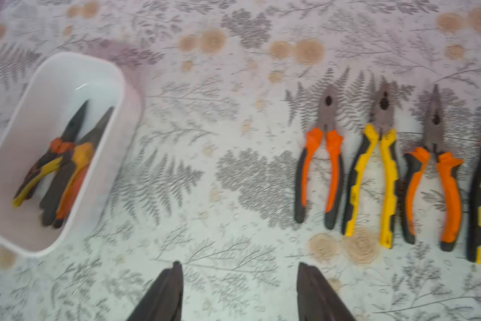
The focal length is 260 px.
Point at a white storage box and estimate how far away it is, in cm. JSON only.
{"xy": [73, 78], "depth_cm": 41.3}
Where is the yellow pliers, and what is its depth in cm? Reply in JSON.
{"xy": [380, 130], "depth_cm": 30.0}
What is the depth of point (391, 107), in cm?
30.5
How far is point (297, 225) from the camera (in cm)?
30.7
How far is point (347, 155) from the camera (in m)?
0.316
